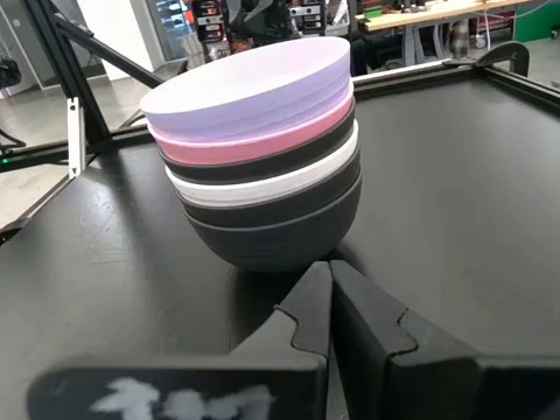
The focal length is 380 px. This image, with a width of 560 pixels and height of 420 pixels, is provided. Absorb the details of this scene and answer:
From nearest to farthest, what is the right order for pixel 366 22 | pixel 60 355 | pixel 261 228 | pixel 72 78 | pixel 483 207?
1. pixel 261 228
2. pixel 60 355
3. pixel 483 207
4. pixel 72 78
5. pixel 366 22

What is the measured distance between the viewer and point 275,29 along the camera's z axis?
50.2 centimetres

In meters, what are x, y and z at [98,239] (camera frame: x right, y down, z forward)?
(-0.214, 0.035, 0.452)

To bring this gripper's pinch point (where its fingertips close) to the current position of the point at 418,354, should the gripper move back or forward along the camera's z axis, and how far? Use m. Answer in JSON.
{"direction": "back", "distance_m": 0.052}

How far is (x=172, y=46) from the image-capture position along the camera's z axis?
5.07 metres

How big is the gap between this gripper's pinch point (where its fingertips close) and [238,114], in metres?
0.14

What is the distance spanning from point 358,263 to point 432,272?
2.36 inches

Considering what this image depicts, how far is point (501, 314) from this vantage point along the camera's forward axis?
251mm

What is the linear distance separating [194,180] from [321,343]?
0.21m

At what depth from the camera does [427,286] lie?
28.6 cm

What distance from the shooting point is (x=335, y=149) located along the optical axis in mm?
253

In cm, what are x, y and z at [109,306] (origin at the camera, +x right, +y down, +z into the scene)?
(-15.3, 8.6, 34.1)

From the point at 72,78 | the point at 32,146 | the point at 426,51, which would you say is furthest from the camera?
the point at 426,51

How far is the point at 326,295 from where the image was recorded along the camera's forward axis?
0.264 feet

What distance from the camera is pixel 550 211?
33.1 centimetres

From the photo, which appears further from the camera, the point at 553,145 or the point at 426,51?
the point at 426,51

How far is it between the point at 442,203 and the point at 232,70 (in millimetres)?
240

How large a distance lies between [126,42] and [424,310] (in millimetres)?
5481

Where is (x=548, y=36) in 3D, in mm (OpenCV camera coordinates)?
(2640, -1700, 3612)

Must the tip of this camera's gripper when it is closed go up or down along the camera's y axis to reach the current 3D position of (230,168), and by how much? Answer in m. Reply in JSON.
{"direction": "up", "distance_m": 0.045}

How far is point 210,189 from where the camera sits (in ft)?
0.82

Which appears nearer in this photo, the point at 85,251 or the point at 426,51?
the point at 85,251

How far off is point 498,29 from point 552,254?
163.88 inches

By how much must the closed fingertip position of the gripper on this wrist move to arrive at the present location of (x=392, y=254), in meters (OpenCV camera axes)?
(0.084, 0.020, 0.216)

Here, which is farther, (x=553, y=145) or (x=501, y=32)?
(x=501, y=32)

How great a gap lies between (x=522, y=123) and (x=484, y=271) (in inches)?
12.43

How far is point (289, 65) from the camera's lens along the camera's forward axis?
12.68 inches
